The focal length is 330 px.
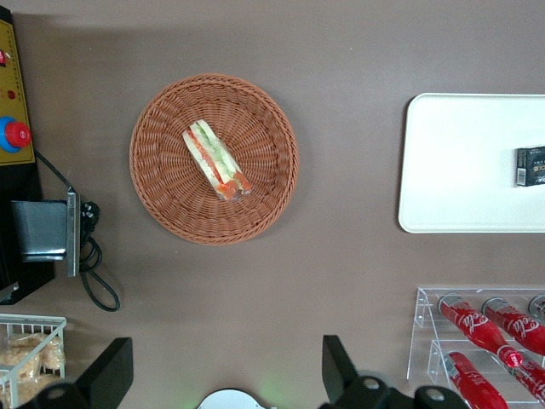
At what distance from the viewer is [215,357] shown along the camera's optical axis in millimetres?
716

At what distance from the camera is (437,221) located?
659mm

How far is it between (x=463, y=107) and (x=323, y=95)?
265 mm

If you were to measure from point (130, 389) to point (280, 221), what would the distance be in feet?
1.664

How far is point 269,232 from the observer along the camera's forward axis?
659 mm

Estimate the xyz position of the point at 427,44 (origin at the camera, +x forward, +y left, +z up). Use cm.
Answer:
(59.1, -27.5, 29.5)

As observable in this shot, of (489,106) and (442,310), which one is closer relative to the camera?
(489,106)

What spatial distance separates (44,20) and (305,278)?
66.6 centimetres

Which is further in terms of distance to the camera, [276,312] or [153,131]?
[276,312]

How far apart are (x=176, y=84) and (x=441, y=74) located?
18.65 inches

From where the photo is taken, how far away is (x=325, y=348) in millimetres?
137

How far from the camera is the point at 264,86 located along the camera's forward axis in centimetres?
60.0

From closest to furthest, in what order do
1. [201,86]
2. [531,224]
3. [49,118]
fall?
[201,86] < [49,118] < [531,224]

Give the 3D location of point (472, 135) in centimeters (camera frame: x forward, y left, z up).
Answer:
(62.4, -37.5, 14.0)

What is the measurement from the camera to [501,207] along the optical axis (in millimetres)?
656

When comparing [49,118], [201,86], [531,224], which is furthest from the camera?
[531,224]

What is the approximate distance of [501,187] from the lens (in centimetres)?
64.7

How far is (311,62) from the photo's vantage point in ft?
1.947

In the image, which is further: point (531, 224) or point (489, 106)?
point (531, 224)

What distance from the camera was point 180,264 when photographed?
66.9 cm

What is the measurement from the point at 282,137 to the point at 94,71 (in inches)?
14.05

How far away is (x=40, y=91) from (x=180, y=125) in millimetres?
259

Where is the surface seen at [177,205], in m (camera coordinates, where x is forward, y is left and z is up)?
(0.622, 0.183, 0.006)
